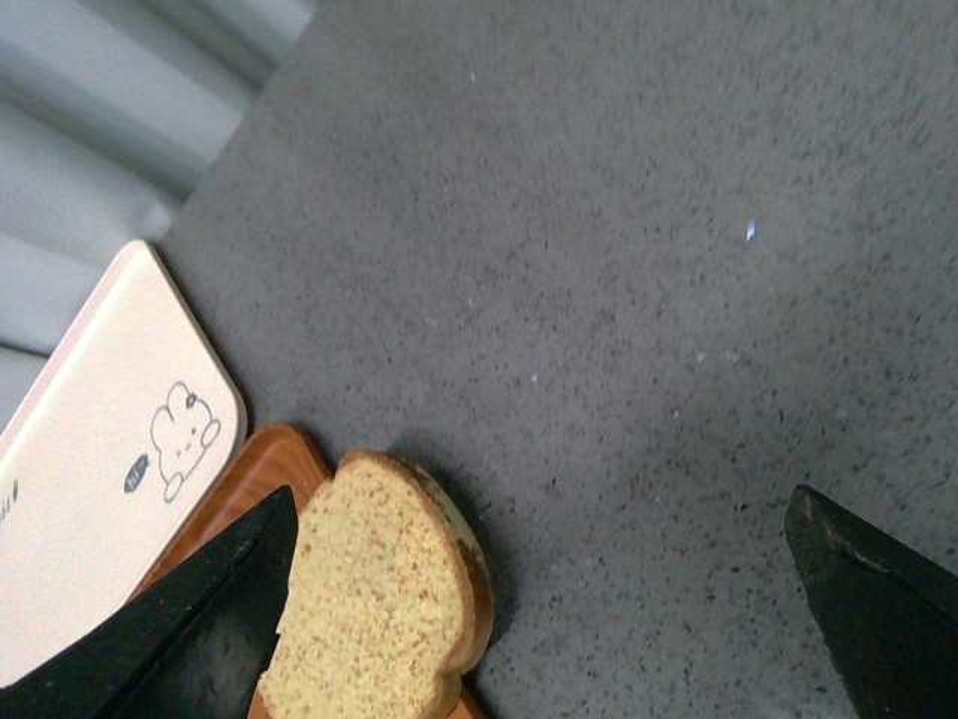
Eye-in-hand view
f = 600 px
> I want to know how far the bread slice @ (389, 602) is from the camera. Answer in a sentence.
From the lens, the bread slice @ (389, 602) is about 243 mm away.
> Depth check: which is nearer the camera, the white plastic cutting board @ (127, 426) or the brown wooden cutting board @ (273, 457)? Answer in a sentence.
Of the white plastic cutting board @ (127, 426) and the brown wooden cutting board @ (273, 457), the one in front from the camera's view is the brown wooden cutting board.
